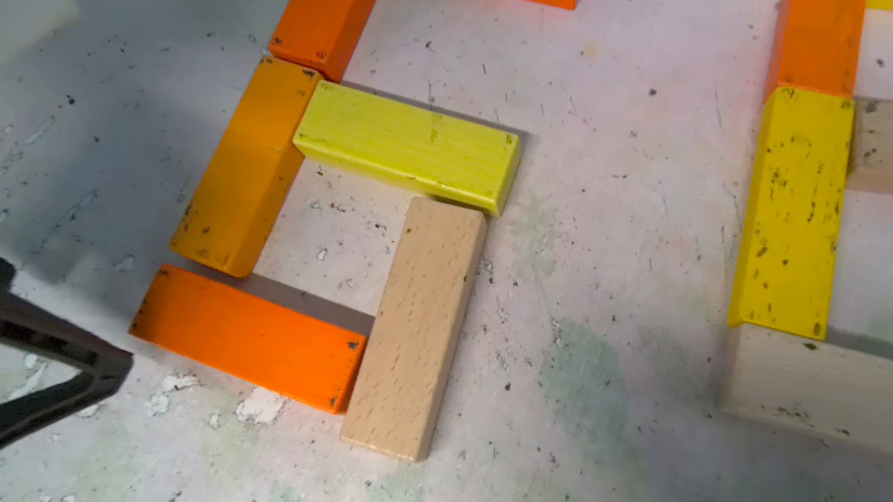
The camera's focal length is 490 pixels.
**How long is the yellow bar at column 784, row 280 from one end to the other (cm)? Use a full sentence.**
Judging from the image, the yellow bar at column 784, row 280 is about 8.9 centimeters long.

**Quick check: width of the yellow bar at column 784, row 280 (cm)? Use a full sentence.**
The yellow bar at column 784, row 280 is approximately 3.2 centimeters in width.

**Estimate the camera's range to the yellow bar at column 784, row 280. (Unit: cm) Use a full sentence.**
From where the picture was taken, the yellow bar at column 784, row 280 is about 17.5 centimeters away.

